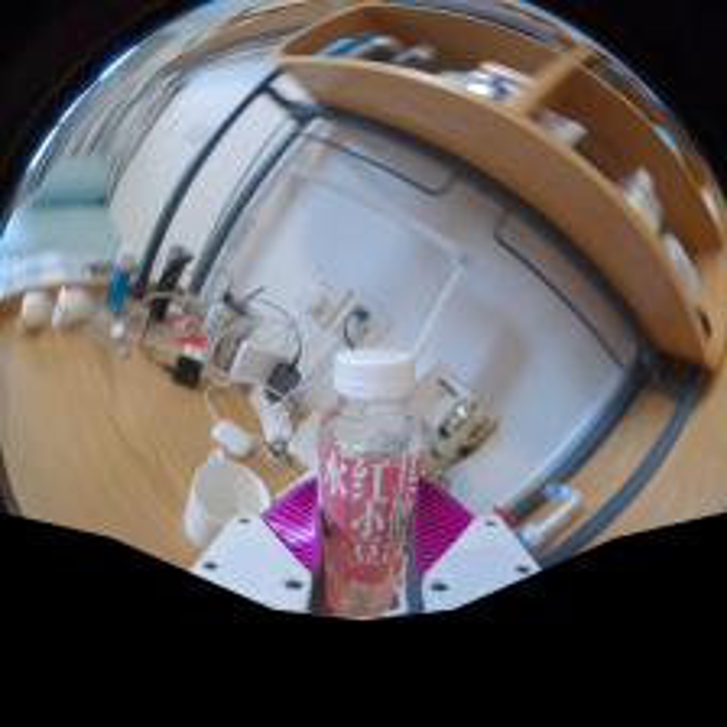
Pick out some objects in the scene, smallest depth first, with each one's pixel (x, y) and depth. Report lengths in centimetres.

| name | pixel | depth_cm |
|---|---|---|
| white round object | [368, 371] | 10.1 |
| white mug | [219, 491] | 23.9 |
| white computer mouse | [228, 436] | 34.8 |
| black power adapter | [283, 378] | 43.3 |
| white power adapter | [254, 361] | 43.4 |

